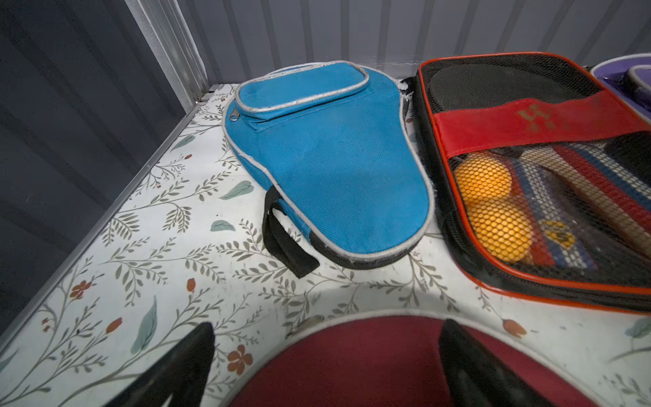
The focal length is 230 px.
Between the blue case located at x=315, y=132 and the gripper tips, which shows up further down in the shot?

The gripper tips

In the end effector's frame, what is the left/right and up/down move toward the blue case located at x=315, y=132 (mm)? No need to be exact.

Left 9 millimeters and up 47 millimeters

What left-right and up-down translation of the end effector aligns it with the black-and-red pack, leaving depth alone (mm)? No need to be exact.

Right 164 millimeters and up 44 millimeters

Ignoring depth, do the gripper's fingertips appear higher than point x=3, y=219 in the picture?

No

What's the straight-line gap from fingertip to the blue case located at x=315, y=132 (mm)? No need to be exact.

164 millimeters

